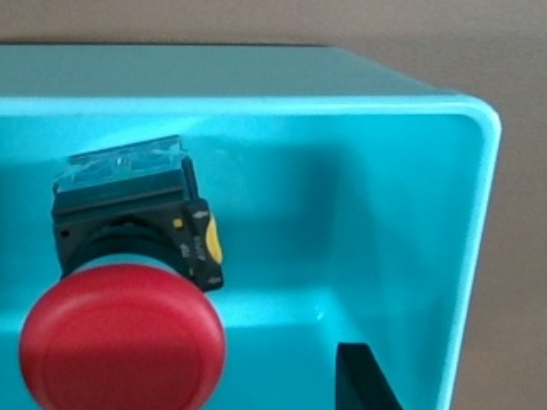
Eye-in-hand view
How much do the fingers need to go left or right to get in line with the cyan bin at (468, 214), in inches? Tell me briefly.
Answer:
Close to 2.4 inches to the right.
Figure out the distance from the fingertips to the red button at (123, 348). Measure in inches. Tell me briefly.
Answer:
My estimate: 2.0 inches.
